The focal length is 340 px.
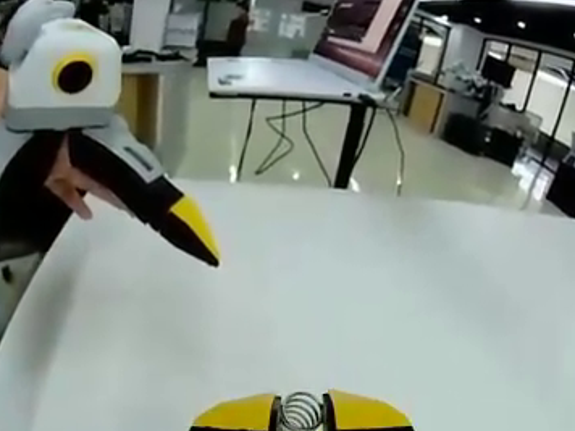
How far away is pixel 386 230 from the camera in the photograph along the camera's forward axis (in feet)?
1.478

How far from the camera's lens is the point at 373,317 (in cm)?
29.8

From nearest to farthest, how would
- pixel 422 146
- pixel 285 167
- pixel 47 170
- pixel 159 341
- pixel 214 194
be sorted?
pixel 47 170 → pixel 159 341 → pixel 214 194 → pixel 285 167 → pixel 422 146

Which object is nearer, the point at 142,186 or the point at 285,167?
the point at 142,186

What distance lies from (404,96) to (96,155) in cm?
549.7

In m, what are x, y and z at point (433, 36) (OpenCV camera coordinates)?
(2.612, -3.318, 5.218)

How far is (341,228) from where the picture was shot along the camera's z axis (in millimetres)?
435

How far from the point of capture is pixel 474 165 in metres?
4.009

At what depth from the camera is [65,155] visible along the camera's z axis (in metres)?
0.216

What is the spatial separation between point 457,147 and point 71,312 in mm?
5145

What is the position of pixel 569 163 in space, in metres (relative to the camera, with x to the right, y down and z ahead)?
(3.673, -0.786, 3.336)

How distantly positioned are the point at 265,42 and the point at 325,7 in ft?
3.931

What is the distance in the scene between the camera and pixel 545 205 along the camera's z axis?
3325 millimetres

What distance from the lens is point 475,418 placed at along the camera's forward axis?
20.3 cm

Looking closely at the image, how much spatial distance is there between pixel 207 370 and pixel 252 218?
0.742 ft

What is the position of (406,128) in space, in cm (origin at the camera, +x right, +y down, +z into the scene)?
(174.3, -131.8, 476.2)

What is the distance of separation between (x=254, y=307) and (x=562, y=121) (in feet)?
19.850

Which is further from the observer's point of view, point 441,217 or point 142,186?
point 441,217

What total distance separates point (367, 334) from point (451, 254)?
0.708 feet

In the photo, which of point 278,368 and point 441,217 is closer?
point 278,368

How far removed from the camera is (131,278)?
0.295 meters

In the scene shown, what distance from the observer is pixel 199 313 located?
27.1 cm

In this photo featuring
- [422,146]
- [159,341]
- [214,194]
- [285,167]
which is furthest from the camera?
[422,146]
